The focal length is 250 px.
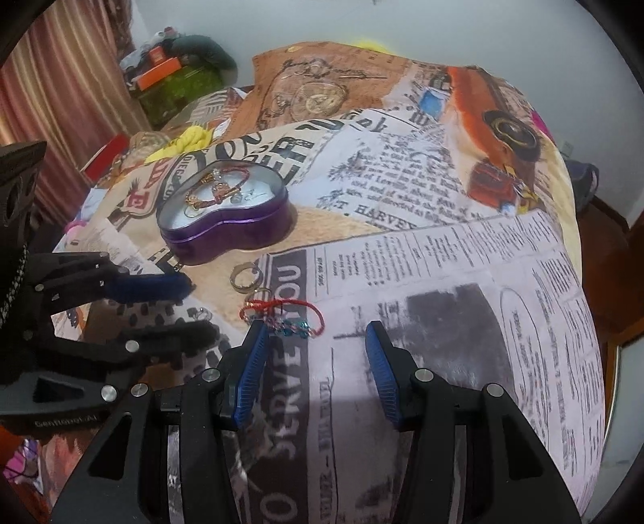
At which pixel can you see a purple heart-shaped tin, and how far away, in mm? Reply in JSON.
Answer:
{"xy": [242, 230], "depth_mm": 164}

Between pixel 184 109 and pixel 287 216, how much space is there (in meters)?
1.184

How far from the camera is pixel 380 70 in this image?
42.2 cm

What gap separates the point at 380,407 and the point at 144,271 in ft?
0.630

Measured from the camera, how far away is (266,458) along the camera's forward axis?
79 mm

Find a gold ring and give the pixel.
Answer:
[244,278]

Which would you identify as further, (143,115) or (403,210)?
(143,115)

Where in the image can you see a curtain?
(60, 89)

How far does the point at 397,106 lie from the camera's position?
0.319 metres

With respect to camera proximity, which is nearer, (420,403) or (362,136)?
(420,403)

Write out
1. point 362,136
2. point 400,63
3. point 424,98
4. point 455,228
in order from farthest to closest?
point 400,63 > point 424,98 > point 362,136 > point 455,228

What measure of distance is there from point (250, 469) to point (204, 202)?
0.590ft

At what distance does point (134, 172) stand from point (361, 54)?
2.039 ft

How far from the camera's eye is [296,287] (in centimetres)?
15.2

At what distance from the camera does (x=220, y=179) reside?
194 mm

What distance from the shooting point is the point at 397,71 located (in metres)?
0.462

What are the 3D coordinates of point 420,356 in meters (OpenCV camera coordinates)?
(0.056, 0.047, 0.116)

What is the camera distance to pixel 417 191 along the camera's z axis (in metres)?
0.188

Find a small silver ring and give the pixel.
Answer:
(202, 312)

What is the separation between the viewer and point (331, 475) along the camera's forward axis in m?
0.074

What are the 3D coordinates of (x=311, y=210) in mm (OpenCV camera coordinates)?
(-2, -44, 192)
